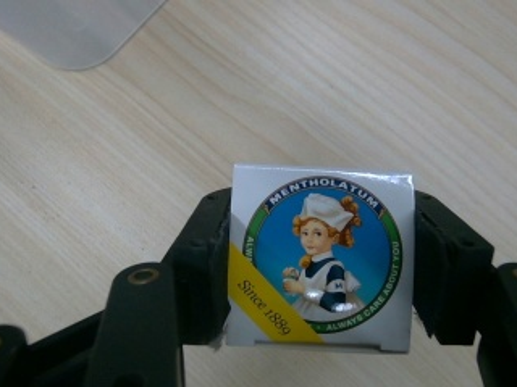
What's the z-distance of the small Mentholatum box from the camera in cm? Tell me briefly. Around 8.5 cm.
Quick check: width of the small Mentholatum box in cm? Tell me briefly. 4.4 cm or so.
